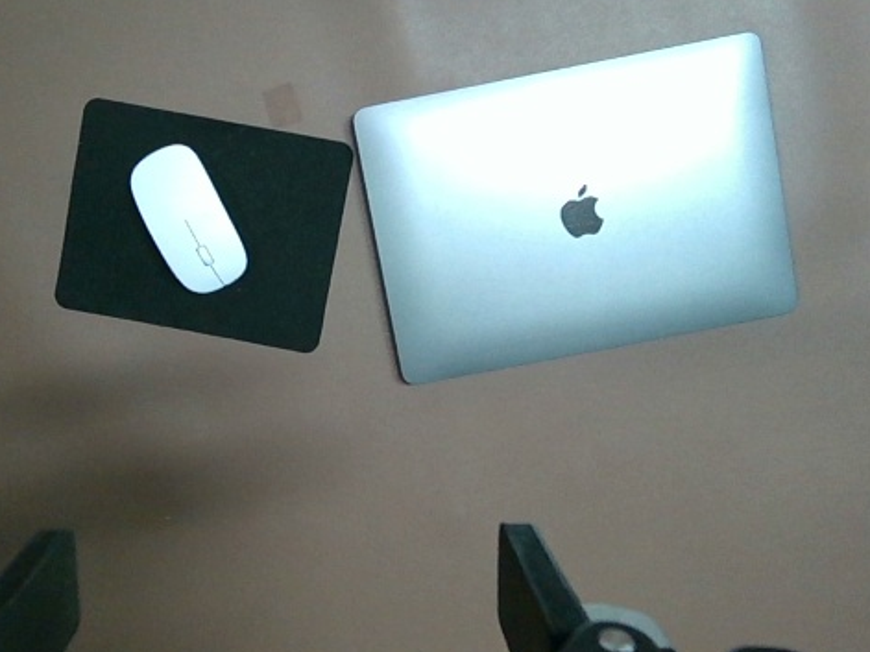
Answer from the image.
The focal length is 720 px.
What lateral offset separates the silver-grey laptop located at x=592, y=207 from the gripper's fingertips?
Right: 19.8 centimetres.
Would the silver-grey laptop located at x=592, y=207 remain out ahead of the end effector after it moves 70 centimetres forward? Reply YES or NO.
NO.
